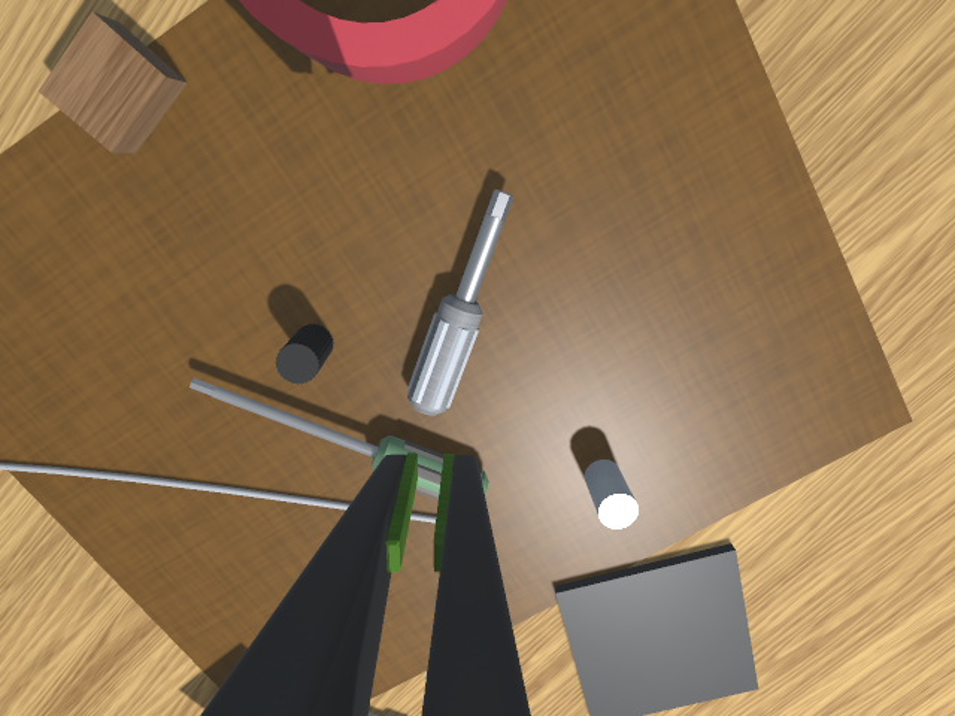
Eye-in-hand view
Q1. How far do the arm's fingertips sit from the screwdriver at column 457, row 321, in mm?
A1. 125 mm

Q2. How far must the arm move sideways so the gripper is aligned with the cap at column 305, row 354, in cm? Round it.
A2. Left 6 cm

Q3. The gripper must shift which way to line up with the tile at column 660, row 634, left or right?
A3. Right

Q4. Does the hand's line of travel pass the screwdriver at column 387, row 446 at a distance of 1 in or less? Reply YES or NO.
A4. NO

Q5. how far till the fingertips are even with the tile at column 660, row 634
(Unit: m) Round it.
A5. 0.14 m

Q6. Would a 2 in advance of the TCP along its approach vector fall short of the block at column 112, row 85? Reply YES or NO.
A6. YES

